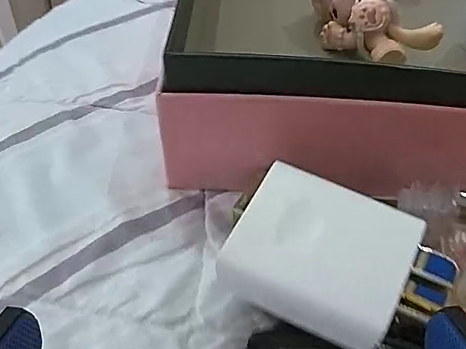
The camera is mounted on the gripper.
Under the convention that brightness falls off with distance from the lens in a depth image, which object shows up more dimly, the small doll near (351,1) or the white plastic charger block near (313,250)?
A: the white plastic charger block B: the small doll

B

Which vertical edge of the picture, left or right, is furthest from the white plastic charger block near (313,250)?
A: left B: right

A

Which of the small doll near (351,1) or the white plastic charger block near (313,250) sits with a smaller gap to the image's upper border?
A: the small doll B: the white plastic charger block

A

